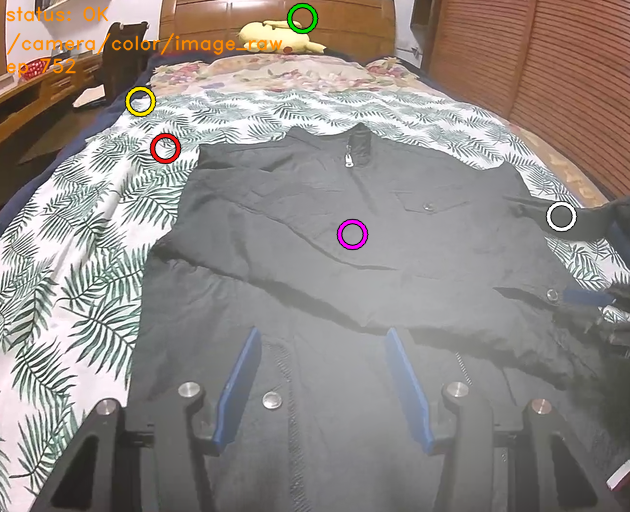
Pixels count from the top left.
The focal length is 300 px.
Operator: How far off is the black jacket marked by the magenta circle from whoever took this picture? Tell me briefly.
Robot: The depth is 33.0 centimetres.
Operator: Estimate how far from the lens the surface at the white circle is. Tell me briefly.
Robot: Maybe 36.9 centimetres.
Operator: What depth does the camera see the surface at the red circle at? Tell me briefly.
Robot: Looks like 51.5 centimetres.
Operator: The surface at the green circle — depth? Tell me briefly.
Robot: Roughly 132.8 centimetres from the viewpoint.
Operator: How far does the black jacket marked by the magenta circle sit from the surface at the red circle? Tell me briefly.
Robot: Approximately 43.5 centimetres.
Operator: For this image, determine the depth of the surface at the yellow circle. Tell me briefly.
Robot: It's about 78.9 centimetres away.
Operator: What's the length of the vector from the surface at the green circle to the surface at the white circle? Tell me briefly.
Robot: That's roughly 171.2 centimetres.
